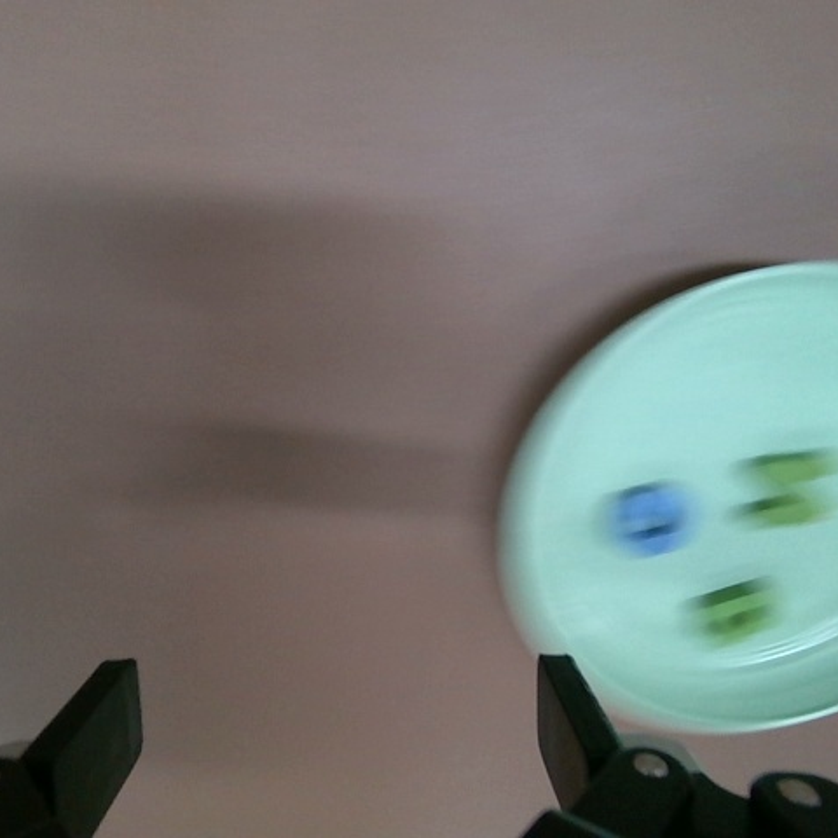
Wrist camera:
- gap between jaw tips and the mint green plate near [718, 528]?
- ~8 in
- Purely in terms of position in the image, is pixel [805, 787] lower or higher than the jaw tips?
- lower
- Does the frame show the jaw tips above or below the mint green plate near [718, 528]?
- below
